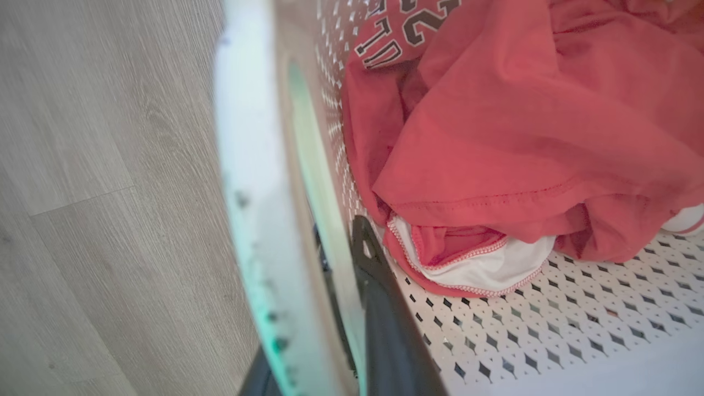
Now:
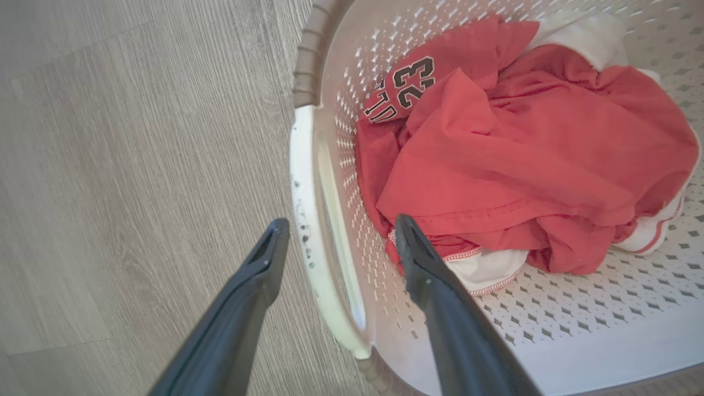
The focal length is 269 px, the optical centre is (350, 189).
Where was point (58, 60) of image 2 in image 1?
out of view
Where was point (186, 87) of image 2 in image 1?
out of view
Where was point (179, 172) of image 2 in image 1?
[196, 29]
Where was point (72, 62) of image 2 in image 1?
out of view
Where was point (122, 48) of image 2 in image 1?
out of view
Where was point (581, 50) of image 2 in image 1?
out of view
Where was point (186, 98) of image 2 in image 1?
out of view
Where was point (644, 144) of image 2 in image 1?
out of view
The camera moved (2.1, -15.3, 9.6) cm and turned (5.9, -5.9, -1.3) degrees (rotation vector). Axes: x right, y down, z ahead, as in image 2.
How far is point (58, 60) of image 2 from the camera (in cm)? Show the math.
Match in image 1: out of view, so can't triangulate
Depth ≈ 26.6 cm
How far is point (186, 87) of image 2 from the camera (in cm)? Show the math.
Match in image 1: out of view, so can't triangulate
Depth ≈ 26.0 cm
